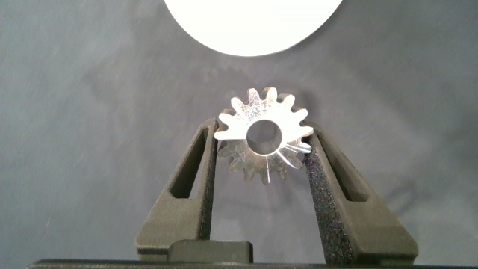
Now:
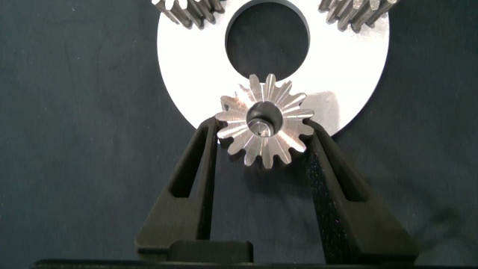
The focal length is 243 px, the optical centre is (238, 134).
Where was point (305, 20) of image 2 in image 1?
out of view
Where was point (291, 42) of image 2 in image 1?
out of view
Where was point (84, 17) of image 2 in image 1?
out of view
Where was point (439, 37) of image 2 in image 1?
out of view
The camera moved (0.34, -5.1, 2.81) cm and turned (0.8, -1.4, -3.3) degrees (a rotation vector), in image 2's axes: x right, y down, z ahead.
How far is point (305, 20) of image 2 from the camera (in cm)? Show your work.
Same point in image 1: out of view, so can't triangulate
Depth by eye ≈ 14.0 cm
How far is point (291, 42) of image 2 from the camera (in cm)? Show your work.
Same point in image 1: out of view, so can't triangulate
Depth by eye ≈ 14.8 cm
